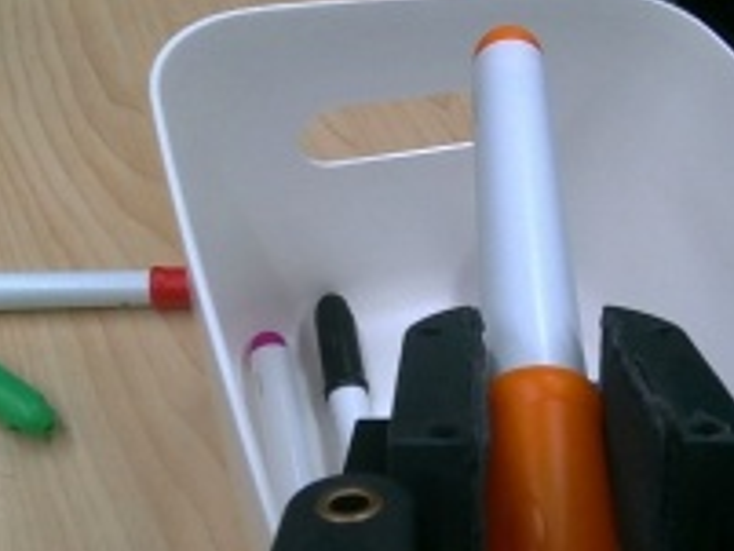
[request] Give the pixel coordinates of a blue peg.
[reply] I can't see the blue peg here.
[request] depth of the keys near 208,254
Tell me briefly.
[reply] I can't find the keys in this picture.
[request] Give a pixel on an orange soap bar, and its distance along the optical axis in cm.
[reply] I don't see an orange soap bar.
